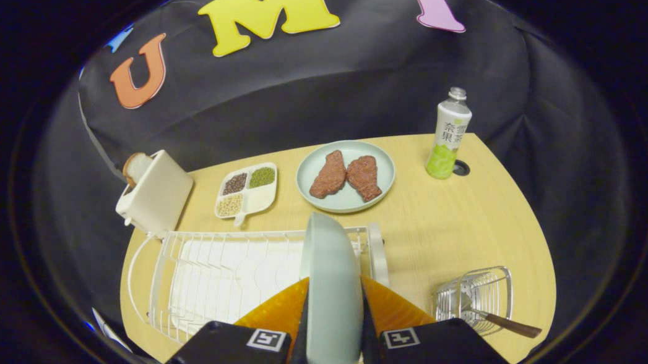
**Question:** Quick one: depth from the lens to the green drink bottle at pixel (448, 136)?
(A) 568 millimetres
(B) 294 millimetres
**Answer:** B

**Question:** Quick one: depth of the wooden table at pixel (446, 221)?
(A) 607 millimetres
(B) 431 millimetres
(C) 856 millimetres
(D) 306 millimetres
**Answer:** D

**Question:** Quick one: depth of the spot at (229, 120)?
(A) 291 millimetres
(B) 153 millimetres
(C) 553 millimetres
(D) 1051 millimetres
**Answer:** C

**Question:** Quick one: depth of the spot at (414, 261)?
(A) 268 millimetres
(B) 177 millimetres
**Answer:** A

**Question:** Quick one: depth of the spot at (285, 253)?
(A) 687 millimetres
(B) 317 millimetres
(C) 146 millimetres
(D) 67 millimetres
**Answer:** B

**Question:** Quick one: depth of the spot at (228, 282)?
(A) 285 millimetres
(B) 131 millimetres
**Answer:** A

